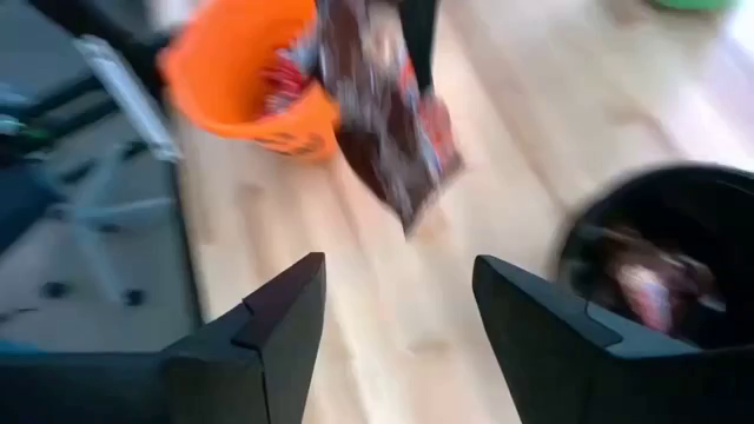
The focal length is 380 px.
To touch the orange cup located at (240, 71), the robot must shift its gripper 15.1 centimetres left, 5.0 centimetres up and 32.5 centimetres forward.
